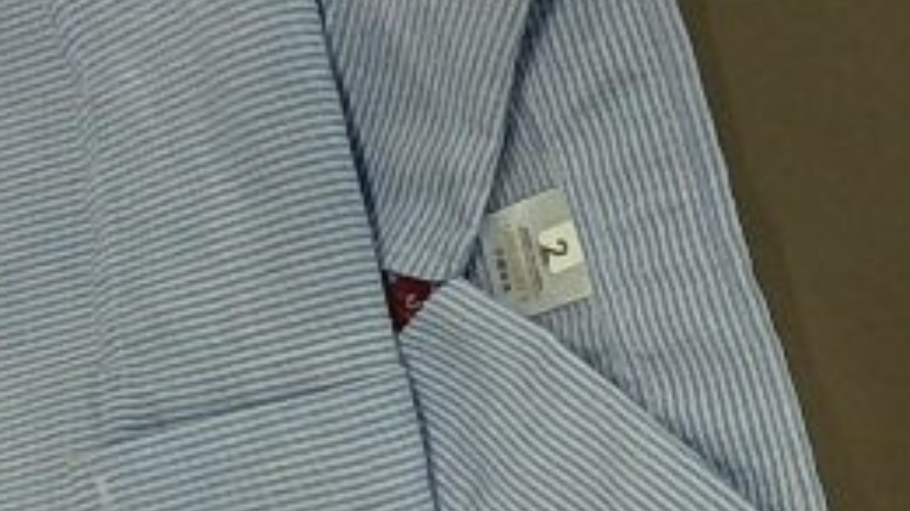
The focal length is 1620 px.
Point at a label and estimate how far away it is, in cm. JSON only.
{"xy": [533, 246], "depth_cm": 34.6}
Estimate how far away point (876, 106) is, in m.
0.33
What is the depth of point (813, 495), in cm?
32.9
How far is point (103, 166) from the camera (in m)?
0.39
